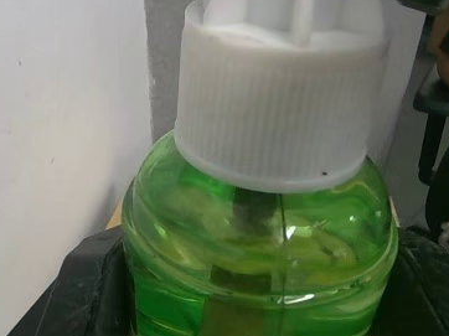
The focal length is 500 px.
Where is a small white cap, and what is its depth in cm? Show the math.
Position in the image: (282, 75)
Endpoints: (182, 34), (385, 50)
Size in the image = sqrt((385 - 182)^2 + (50 - 34)^2) = 204 px
Real size: about 2.4 cm
Depth = focal length * real size / size in the image = 500 * 2.4 / 204 = 5.9 cm
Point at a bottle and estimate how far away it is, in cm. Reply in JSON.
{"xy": [259, 229], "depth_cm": 6.5}
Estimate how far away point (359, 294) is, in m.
0.069
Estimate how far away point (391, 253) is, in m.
0.072
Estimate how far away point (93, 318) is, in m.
0.064
